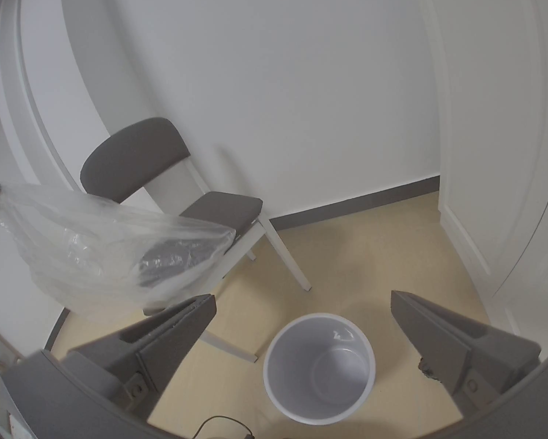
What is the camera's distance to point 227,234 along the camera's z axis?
16.96 inches

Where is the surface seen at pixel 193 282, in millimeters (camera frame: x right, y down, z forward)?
(-176, 137, 396)

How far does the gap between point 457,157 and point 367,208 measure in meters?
0.533

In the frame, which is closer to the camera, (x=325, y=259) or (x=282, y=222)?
(x=325, y=259)

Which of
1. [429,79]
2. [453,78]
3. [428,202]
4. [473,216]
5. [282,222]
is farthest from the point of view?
[282,222]

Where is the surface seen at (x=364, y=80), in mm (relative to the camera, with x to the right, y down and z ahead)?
(314, -497, 521)

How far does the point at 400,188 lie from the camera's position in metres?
0.767

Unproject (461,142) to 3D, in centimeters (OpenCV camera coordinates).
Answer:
(47.4, -18.9, 31.6)

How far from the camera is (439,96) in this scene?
0.331 meters

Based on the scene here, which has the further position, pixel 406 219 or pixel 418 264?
pixel 406 219

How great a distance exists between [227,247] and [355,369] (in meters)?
0.498

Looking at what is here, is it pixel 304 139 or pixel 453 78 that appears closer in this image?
pixel 453 78

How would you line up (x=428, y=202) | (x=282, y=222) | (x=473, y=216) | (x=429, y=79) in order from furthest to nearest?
(x=282, y=222), (x=428, y=202), (x=429, y=79), (x=473, y=216)

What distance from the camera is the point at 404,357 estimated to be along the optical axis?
394mm

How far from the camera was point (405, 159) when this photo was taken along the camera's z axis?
26.57 inches

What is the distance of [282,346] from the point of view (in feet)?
1.337

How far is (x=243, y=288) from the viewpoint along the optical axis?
0.879 m

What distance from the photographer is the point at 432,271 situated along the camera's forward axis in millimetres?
515

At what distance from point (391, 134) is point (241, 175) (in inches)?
27.30

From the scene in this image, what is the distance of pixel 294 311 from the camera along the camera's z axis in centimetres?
68.2

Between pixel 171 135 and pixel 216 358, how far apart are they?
85.8 centimetres

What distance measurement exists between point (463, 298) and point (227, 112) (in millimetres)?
1094

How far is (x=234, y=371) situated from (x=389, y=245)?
76.5cm
